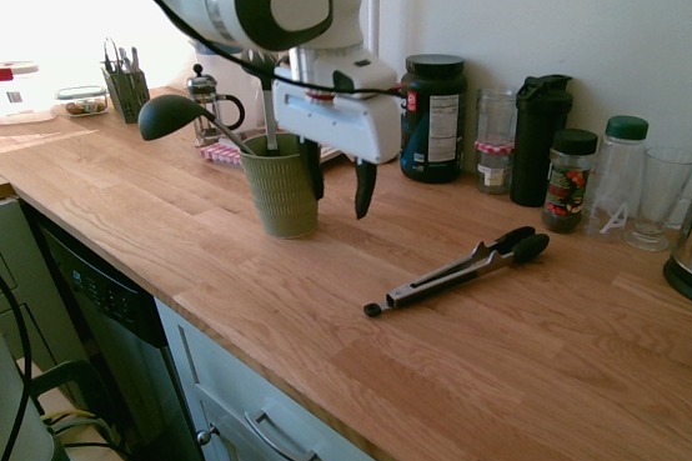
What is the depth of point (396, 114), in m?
0.580
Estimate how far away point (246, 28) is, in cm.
46.5
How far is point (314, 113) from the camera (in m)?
0.627
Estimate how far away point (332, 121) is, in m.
0.611
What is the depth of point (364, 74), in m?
0.545
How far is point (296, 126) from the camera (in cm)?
66.2
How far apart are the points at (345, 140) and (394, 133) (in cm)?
6.6
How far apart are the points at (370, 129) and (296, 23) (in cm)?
13.8
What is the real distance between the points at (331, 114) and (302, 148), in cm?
9.3
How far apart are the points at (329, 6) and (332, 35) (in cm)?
4.3
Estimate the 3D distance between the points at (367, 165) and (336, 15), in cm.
17.4
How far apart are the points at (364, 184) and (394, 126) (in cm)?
9.3
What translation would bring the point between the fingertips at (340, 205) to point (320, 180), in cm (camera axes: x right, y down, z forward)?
-3.0, -3.7, 0.8
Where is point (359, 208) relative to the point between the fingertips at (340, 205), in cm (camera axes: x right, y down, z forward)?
3.0, 0.8, -4.3
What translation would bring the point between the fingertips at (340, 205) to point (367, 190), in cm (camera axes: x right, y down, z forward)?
4.2, -1.4, -5.0
